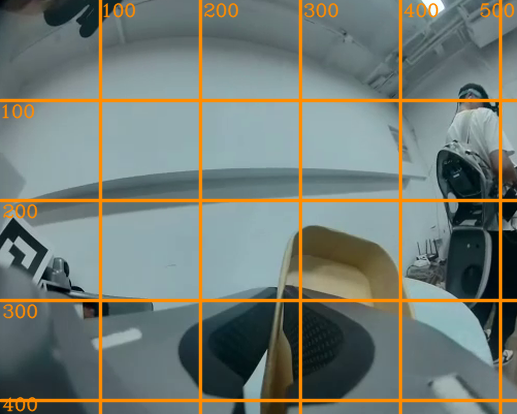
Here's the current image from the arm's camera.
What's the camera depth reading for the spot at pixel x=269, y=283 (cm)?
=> 98.2 cm
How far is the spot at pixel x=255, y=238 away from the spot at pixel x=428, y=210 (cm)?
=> 281.6 cm
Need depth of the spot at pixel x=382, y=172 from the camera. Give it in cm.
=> 137.7 cm
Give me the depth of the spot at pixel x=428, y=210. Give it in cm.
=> 163.9 cm
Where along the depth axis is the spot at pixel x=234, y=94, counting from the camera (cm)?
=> 112.1 cm
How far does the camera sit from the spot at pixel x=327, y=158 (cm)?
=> 118.5 cm
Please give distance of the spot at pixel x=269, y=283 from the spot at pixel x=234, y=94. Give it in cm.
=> 144.9 cm
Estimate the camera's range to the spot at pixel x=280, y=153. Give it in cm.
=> 108.0 cm
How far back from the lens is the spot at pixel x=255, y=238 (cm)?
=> 105.1 cm
